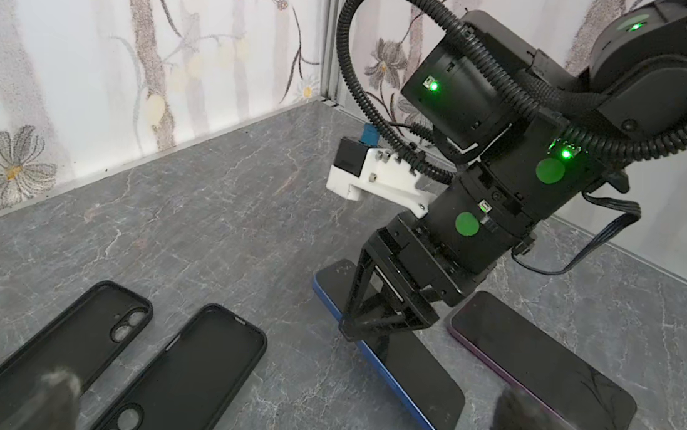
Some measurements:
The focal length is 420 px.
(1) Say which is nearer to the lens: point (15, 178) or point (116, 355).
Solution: point (116, 355)
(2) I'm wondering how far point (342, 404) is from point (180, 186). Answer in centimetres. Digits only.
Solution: 33.8
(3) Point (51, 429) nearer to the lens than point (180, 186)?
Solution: Yes
